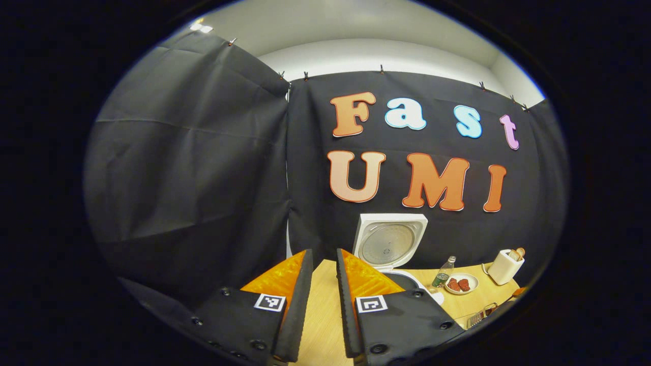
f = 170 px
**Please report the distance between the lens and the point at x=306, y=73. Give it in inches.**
It's about 38.6 inches away.

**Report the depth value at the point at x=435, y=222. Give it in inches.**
27.7 inches or so.

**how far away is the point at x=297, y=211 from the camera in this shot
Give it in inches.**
The point at x=297, y=211 sits about 41.4 inches away.

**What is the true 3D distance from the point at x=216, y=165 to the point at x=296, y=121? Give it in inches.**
About 25.7 inches apart.

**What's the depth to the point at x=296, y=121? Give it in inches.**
Roughly 39.8 inches from the viewpoint.

